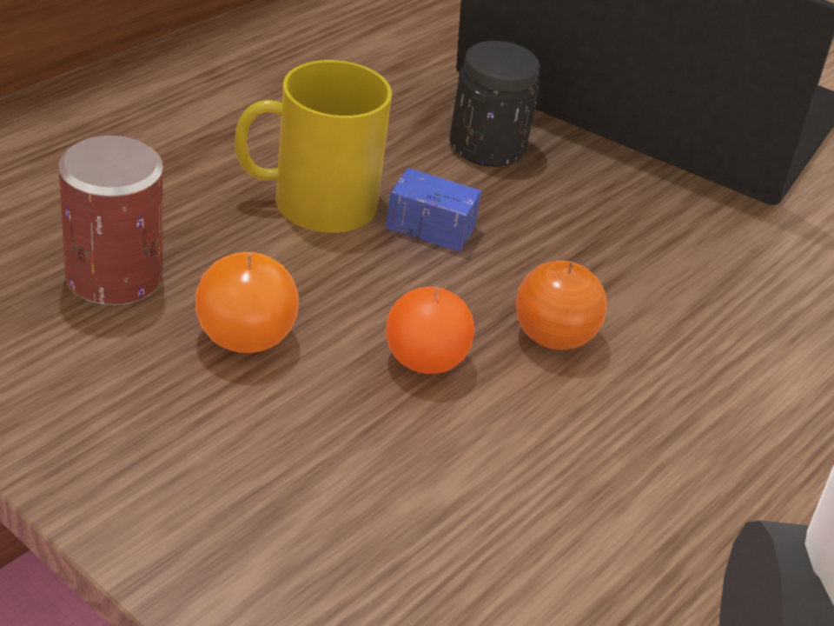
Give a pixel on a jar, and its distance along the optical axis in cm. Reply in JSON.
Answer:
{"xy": [494, 103], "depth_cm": 118.7}

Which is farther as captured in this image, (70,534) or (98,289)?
(98,289)

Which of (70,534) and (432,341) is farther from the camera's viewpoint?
(432,341)

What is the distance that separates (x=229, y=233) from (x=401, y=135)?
0.224 metres

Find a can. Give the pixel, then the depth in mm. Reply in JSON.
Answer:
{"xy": [112, 219], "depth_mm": 973}

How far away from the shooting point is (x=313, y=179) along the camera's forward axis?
1100mm

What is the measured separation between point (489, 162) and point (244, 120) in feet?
0.798

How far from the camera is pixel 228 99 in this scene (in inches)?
49.98

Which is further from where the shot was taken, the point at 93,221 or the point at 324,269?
the point at 324,269

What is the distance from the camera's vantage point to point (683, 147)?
125.3 centimetres

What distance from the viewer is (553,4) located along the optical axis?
4.024 ft

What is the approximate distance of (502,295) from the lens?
1097 mm

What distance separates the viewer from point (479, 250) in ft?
3.735

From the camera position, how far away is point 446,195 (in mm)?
1127

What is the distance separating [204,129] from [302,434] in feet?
1.272

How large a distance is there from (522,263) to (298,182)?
0.649 feet

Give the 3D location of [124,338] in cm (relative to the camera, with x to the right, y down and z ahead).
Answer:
(-21.6, 1.9, 100.4)

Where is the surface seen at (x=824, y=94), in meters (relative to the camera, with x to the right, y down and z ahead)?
(0.417, -0.224, 1.391)

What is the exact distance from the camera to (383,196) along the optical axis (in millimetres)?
1182
